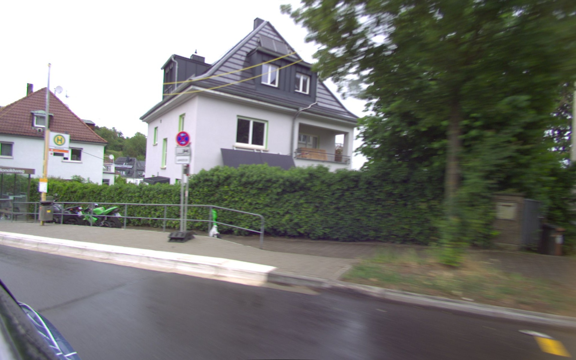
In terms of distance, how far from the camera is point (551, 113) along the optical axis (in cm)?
755

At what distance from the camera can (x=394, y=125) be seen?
8203mm

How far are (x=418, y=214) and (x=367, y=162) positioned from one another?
149 inches

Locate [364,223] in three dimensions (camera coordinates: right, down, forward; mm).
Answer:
(2512, 1317, 9235)

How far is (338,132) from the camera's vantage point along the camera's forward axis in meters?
18.1

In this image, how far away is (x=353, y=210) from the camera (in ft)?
31.0

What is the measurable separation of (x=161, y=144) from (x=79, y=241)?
10.3 m

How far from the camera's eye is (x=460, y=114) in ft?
16.3

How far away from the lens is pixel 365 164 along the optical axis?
465 inches

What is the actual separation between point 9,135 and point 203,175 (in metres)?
25.7

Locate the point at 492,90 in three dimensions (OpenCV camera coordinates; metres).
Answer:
(3.08, -1.26, 4.41)

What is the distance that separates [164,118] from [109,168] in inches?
913

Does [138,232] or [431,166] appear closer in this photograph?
[431,166]

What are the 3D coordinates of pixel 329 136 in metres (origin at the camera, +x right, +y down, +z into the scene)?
(2.85, -2.53, 18.46)

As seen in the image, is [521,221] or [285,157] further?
[285,157]

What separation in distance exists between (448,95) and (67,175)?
33.3 meters

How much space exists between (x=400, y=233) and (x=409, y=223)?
0.38 meters

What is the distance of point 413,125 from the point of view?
27.2 feet

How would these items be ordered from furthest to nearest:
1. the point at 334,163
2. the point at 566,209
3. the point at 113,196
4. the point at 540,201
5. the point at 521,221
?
the point at 334,163 > the point at 113,196 > the point at 566,209 > the point at 540,201 > the point at 521,221

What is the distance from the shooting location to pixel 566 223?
9.76m

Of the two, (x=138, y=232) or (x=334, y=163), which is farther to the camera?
(x=334, y=163)

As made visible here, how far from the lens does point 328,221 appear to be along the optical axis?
9.60m

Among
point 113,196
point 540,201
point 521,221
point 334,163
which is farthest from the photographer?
point 334,163
